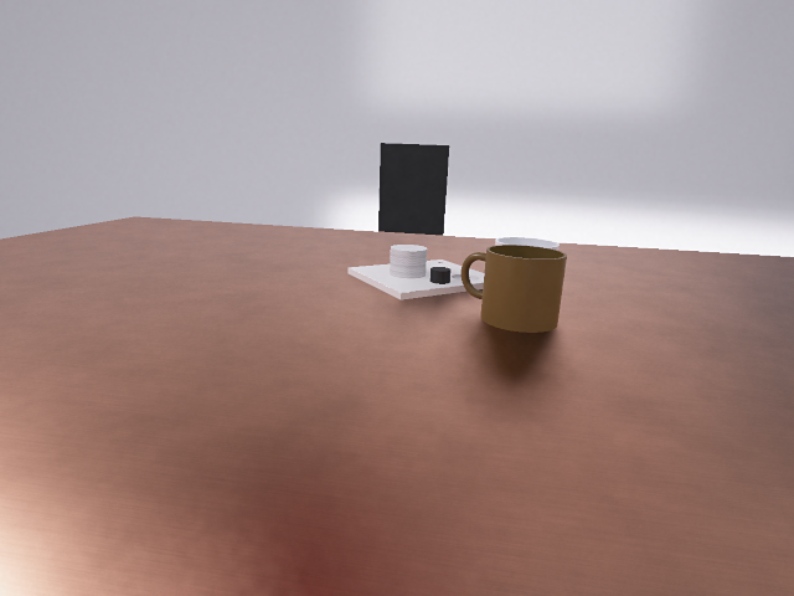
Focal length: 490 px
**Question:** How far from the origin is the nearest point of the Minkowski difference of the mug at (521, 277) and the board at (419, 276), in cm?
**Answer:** Approx. 5.8 cm

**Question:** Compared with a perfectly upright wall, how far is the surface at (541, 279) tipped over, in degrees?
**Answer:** Approx. 0 deg

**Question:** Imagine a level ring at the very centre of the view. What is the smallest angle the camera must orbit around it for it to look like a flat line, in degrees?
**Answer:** Approx. 16 deg

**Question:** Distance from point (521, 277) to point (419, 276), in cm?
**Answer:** Approx. 22.0 cm

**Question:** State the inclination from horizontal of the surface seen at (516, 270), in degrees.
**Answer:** Approx. 90 deg

